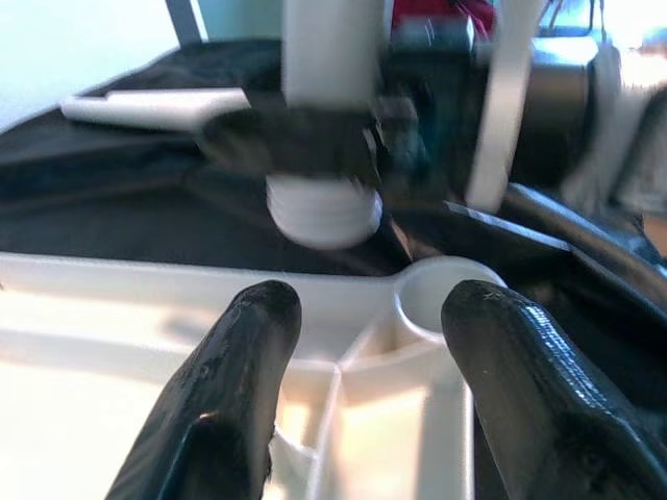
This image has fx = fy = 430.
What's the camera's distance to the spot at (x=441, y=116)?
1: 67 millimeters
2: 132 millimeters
2
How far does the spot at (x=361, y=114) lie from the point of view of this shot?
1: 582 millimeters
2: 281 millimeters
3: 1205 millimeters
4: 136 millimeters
4
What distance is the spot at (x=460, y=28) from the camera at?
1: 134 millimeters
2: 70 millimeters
1
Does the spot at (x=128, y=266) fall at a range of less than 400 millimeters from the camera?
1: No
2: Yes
2
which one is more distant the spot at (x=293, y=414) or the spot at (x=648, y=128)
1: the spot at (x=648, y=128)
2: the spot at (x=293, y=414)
2
